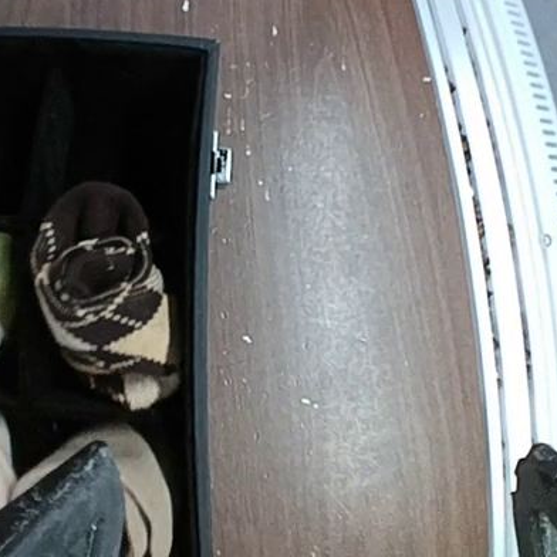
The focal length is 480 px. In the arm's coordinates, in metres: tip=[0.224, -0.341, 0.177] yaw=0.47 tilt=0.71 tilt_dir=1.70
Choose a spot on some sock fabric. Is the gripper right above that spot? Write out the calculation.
Sock fabric: at (107, 309)
Spot straight below the gripper: (231, 393)
Error right in the image ≈ -0.058 m
Error up in the image ≈ 0.040 m
Image right, in the arm's axes = (cos(yaw), sin(yaw)) = (cos(0.47), sin(0.47)) = (0.892, 0.453)
Image up, in the arm's axes = (-sin(yaw), cos(yaw)) = (-0.453, 0.892)
Move = error right × image right + error up × image up = -0.058 × (0.892, 0.453) + 0.040 × (-0.453, 0.892) = (-0.070, 0.009) m
New position = tip + move = (0.224, -0.341) + (-0.070, 0.009) = (0.154, -0.332) m
Length of the move = √((-0.070)² + 0.009²) = 0.071 m
Lined up (within 0.02 m)? 0.071 ≥ 0.02, so no
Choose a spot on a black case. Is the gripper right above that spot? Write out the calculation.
Black case: at (22, 115)
Spot straight below the gripper: (231, 393)
Error right in the image ≈ -0.135 m
Error up in the image ≈ 0.148 m
Image right, in the arm's axes = (cos(yaw), sin(yaw)) = (cos(0.47), sin(0.47)) = (0.892, 0.453)
Image up, in the arm's axes = (-sin(yaw), cos(yaw)) = (-0.453, 0.892)
Move = error right × image right + error up × image up = -0.135 × (0.892, 0.453) + 0.148 × (-0.453, 0.892) = (-0.187, 0.071) m
New position = tip + move = (0.224, -0.341) + (-0.187, 0.071) = (0.037, -0.270) m
Length of the move = √((-0.187)² + 0.071²) = 0.200 m
Lined up (within 0.02 m)? 0.200 ≥ 0.02, so no
